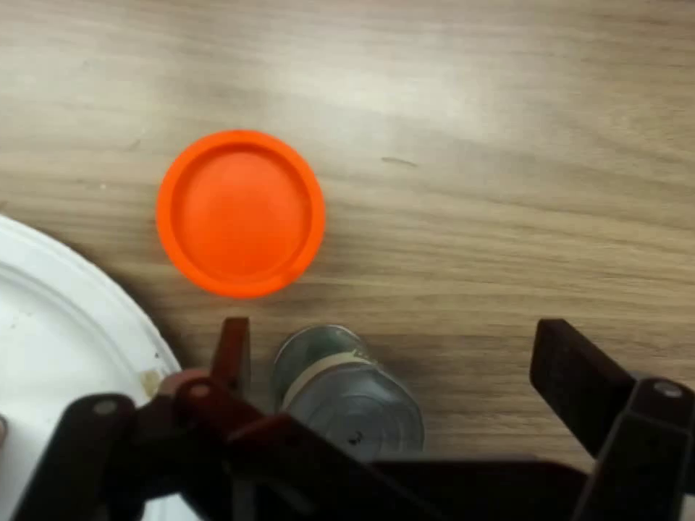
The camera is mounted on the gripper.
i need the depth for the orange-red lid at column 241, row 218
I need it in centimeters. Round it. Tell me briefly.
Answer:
About 16 centimetres.
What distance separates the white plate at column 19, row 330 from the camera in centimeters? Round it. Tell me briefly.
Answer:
Estimated at 21 centimetres.
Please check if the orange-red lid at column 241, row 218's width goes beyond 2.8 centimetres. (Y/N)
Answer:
Y
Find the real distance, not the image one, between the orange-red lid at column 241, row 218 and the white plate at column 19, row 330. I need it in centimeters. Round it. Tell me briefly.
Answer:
Looks like 11 centimetres.
